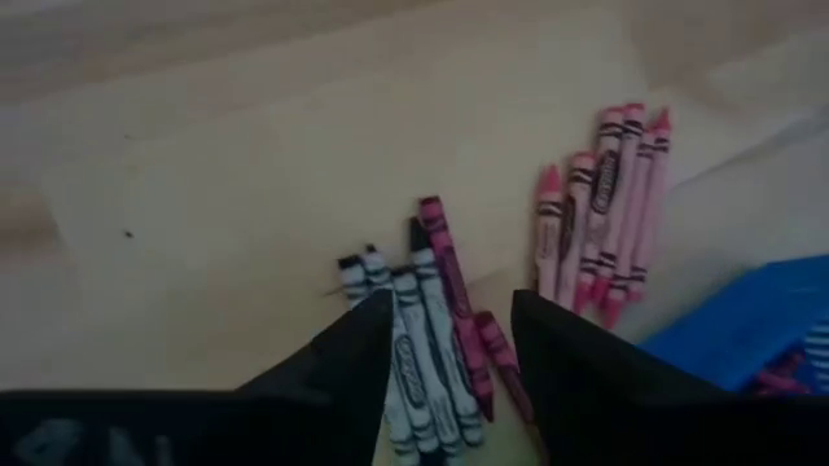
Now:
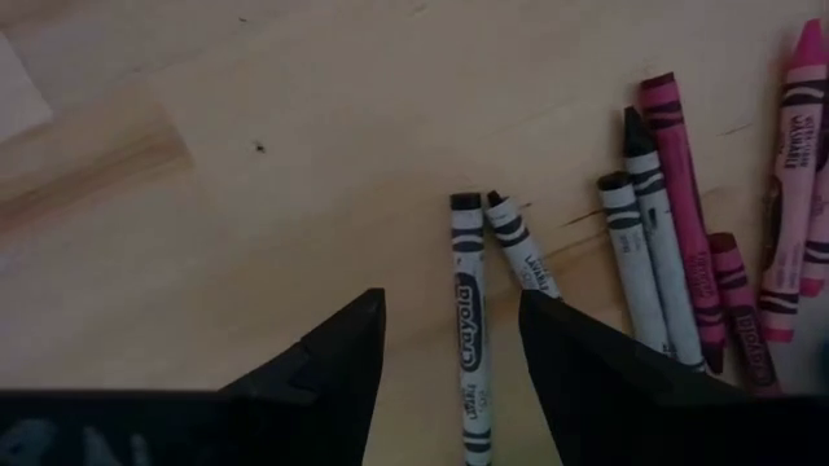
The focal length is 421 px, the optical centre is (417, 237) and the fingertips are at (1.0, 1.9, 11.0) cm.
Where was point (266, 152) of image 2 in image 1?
[134, 237]
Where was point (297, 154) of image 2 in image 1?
[161, 241]
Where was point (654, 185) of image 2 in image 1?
[431, 274]
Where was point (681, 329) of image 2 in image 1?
[457, 385]
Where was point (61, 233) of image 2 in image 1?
out of view
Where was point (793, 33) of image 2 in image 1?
[544, 171]
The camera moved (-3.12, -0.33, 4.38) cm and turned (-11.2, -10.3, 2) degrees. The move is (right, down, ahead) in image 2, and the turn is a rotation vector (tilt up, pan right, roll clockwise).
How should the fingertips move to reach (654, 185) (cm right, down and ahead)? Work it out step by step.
Match in image 1: (431, 274)
Lens distortion: small
Without the rotation = (431, 274) rotated by (11.2, 10.3, -2) degrees = (508, 189)
Shift in x = 508 - 654 = -146 px
Pixels from centre = 508 - 417 = 91 px
Depth = (focal length * move right - pixels from centre * move ahead) / shift = (421 * (-3.12) - 91 * 4.38) / (-146) = (-1313.52 - 398.58) / (-146) = -1712.1 / (-146) = 11.7 cm
Right of the camera = (x - centre x) * depth / focal length = (654 - 417) * 11.7 / 421 = 6.6 cm
Down from the camera = (y - centre y) * depth / focal length = (185 - 237) * 11.7 / 421 = -1.4 cm
From the fingertips = (right, down, depth) - fingertips = (6.6, -1.4, 11.7) - (1.0, 1.9, 11.0) = (5.6, -3.3, 0.7) cm
Between the fingers? no
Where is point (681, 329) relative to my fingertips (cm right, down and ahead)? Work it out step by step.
Match in image 1: (457, 385)
Lens distortion: small
Without the rotation = (457, 385) rotated by (11.2, 10.3, -2) degrees = (536, 298)
Shift in x = 536 - 681 = -145 px
Pixels from centre = 536 - 417 = 119 px
Depth = (focal length * move right - pixels from centre * move ahead) / shift = (421 * (-3.12) - 119 * 4.38) / (-145) = (-1313.52 - 521.22) / (-145) = -1834.74 / (-145) = 12.7 cm
Right of the camera = (x - centre x) * depth / focal length = (681 - 417) * 12.7 / 421 = 8.0 cm
Down from the camera = (y - centre y) * depth / focal length = (329 - 237) * 12.7 / 421 = 2.8 cm
From the fingertips = (right, down, depth) - fingertips = (8.0, 2.8, 12.7) - (1.0, 1.9, 11.0) = (7.0, 0.9, 1.7) cm
Between the fingers? no
